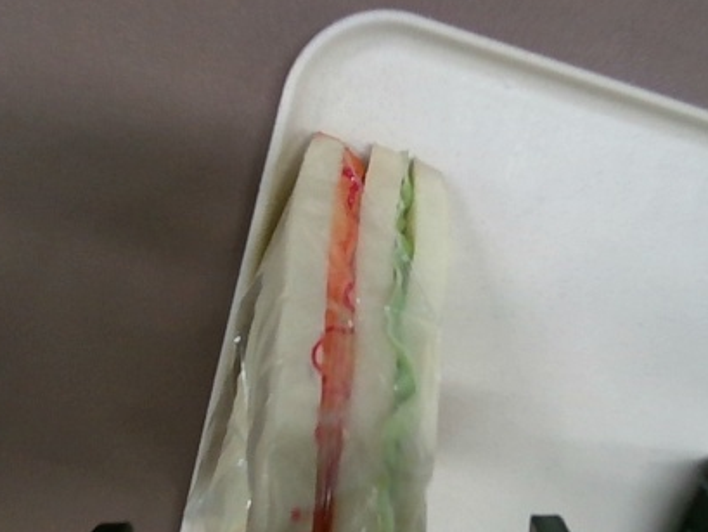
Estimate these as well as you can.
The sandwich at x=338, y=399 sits 16.8 cm from the camera.
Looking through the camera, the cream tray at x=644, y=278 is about 23.9 cm away.
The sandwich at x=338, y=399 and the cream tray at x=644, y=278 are 13.5 cm apart.
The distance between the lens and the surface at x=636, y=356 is 24.3 cm.
